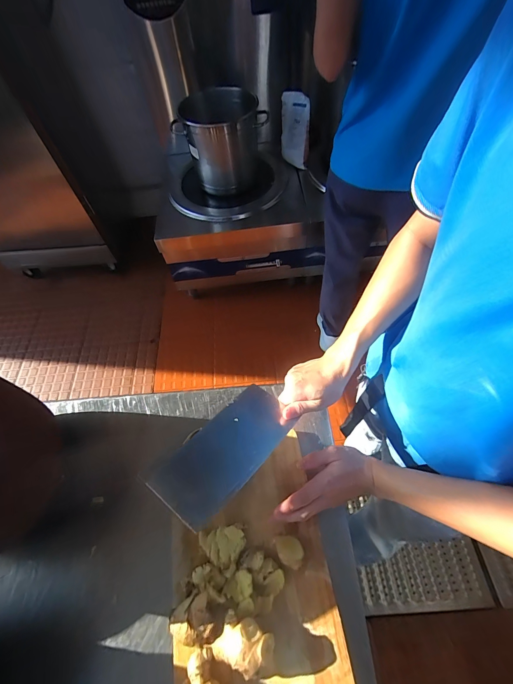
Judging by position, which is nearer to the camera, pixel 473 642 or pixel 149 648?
pixel 149 648

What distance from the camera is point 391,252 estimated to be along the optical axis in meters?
0.422

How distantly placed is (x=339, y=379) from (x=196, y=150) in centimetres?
114.7

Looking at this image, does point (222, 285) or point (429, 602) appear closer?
point (429, 602)

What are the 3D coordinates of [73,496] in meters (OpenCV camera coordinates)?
(-0.275, 0.233, 0.455)

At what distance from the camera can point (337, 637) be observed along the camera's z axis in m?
0.363

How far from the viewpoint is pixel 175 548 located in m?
0.424

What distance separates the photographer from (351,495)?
0.411 m

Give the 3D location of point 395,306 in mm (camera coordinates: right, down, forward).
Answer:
(193, -49, 420)

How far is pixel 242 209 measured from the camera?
1258mm

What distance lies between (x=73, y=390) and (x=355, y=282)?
134.2 cm

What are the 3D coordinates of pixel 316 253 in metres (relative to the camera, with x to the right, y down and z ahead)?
(0.279, -0.408, 1.394)

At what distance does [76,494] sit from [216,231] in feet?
3.397

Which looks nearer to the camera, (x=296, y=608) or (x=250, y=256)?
(x=296, y=608)

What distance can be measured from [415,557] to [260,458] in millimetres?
1038

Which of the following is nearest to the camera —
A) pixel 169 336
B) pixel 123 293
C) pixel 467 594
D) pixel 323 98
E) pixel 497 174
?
pixel 497 174

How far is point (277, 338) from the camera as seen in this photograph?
61.90 inches

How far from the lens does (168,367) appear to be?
1515 millimetres

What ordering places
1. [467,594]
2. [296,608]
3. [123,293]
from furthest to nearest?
[123,293] > [467,594] > [296,608]

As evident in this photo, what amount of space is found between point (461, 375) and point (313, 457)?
215mm

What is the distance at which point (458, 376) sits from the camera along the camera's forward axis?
296mm

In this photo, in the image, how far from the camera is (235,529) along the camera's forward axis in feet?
1.358

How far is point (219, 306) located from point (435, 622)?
5.073 ft
